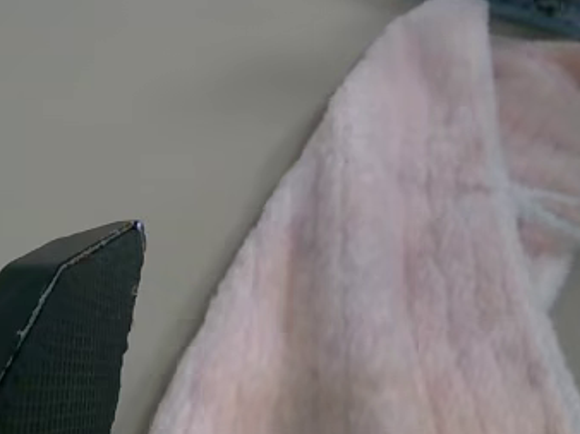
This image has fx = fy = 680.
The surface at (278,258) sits 0.24 metres from the camera.
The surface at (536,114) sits 0.36 metres from the camera.
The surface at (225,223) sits 0.27 metres from the camera.
